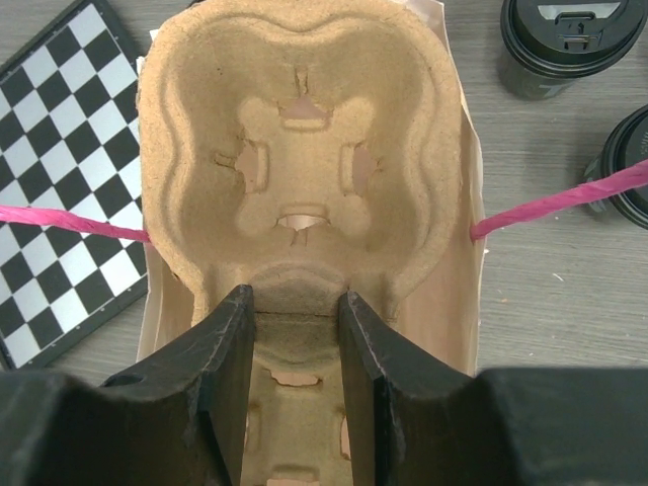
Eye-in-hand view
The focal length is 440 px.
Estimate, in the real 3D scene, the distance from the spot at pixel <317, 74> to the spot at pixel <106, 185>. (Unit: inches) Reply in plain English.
The direct distance between the spot at pixel <317, 74> and the spot at pixel <106, 185> works out to 14.3 inches.

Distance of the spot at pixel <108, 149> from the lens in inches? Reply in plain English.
The spot at pixel <108, 149> is at a depth of 17.6 inches.

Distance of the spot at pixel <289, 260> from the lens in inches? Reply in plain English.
The range from the camera to the spot at pixel <289, 260> is 6.0 inches.

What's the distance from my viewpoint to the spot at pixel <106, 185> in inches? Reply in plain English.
From the viewpoint of this photo, the spot at pixel <106, 185> is 17.5 inches away.

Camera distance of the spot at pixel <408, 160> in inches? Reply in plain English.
Relative to the camera, the spot at pixel <408, 160> sits at a depth of 5.7 inches.

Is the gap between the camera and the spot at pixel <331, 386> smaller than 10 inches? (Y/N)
Y

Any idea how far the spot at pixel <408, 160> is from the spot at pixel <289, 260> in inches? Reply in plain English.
The segment joining the spot at pixel <408, 160> and the spot at pixel <289, 260> has a length of 2.1 inches.

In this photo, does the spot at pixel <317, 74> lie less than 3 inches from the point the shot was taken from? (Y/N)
N

